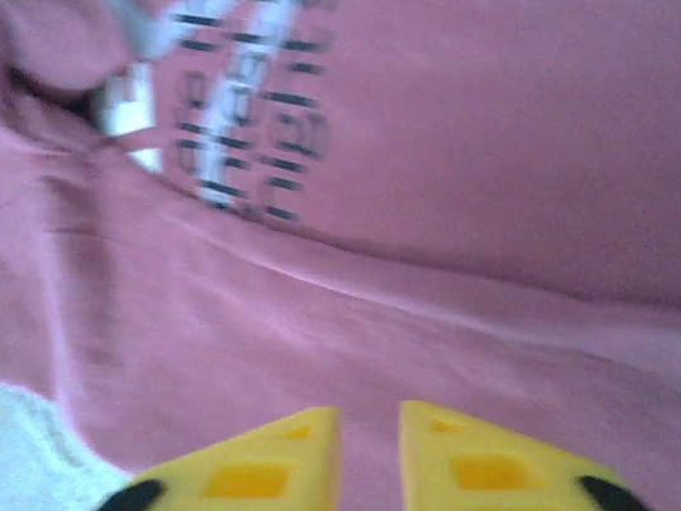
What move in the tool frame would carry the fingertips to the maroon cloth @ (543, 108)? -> right by 3.9cm; up by 5.2cm; forward by 4.2cm
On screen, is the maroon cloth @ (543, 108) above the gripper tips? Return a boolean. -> true
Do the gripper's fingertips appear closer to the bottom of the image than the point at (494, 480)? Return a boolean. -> false
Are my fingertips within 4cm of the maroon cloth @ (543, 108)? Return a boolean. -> false
